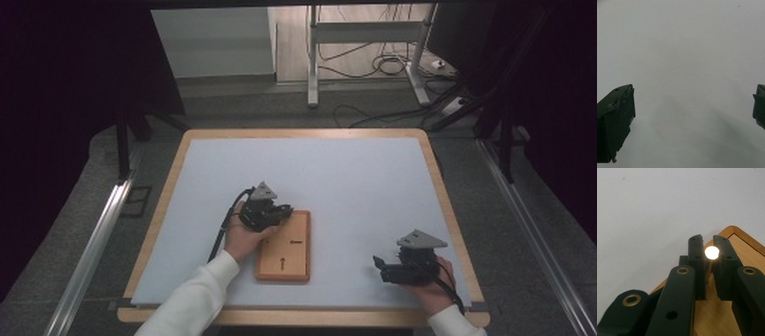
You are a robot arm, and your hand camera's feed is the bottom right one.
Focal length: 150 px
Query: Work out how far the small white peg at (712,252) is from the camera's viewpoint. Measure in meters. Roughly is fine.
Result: 0.09
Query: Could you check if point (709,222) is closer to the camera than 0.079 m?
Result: No.
